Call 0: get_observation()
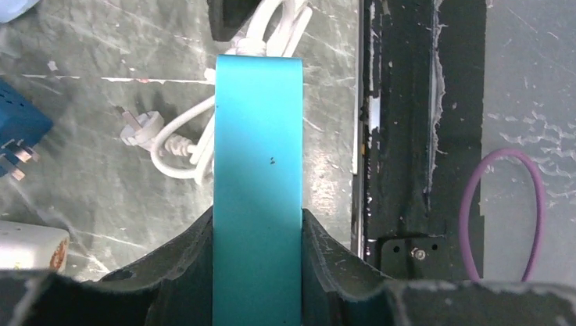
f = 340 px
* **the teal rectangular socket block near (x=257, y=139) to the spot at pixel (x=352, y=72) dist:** 220 mm
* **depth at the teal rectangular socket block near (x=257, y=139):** 117 mm
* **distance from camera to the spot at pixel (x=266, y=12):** 169 mm
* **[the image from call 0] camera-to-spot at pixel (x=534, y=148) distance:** 352 mm
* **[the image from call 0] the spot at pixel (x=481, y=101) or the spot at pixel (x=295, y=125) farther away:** the spot at pixel (x=481, y=101)
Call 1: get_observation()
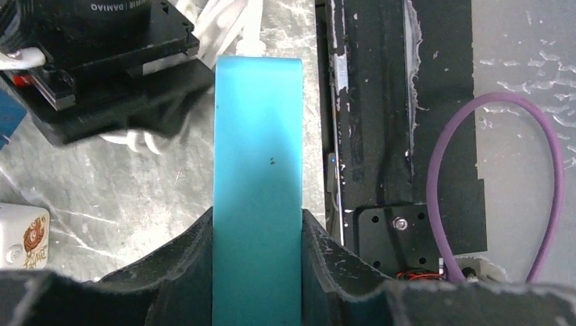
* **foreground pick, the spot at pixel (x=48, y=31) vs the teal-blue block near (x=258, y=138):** the teal-blue block near (x=258, y=138)
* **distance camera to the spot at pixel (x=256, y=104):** 116 mm
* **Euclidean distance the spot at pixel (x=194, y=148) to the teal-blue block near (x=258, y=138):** 191 mm
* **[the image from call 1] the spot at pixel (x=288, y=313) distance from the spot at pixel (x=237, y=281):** 21 mm
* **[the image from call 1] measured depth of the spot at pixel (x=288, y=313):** 114 mm
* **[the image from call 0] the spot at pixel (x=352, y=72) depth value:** 313 mm
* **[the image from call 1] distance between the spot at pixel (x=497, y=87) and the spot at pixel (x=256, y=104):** 264 mm
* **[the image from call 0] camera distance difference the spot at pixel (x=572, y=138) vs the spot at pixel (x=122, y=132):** 92 mm
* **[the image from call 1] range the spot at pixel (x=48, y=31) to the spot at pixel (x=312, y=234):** 147 mm
